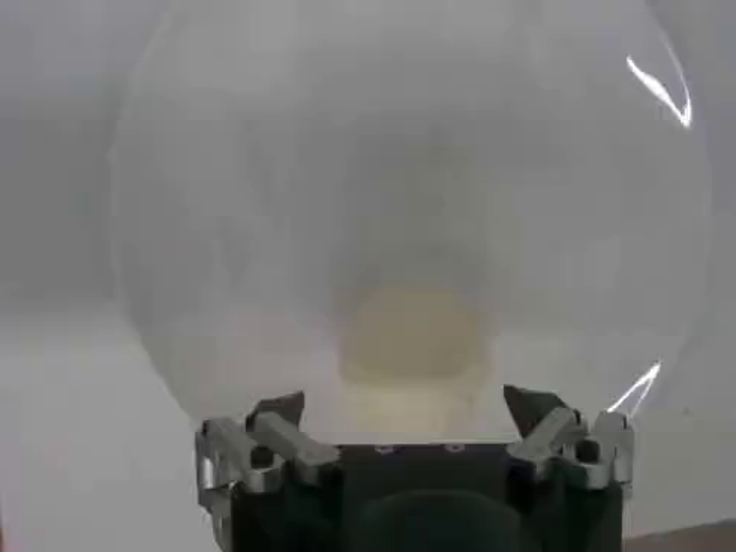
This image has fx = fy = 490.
depth reading for the spot at (329,87): 9.6 inches
the spot at (215,347) depth estimate: 9.7 inches
estimated 3D distance, the spot at (23,281) to the spot at (329,87): 6.9 inches
